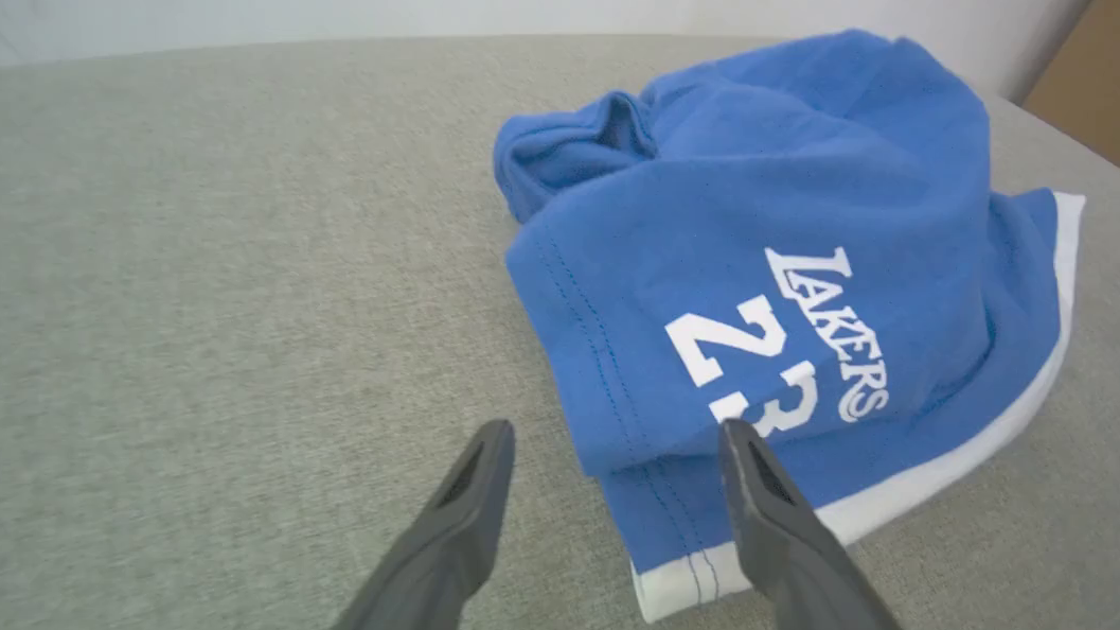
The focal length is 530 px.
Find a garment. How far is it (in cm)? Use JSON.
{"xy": [781, 270], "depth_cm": 14.7}
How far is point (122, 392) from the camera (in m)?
0.14
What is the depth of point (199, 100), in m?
0.24
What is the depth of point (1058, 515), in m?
0.19
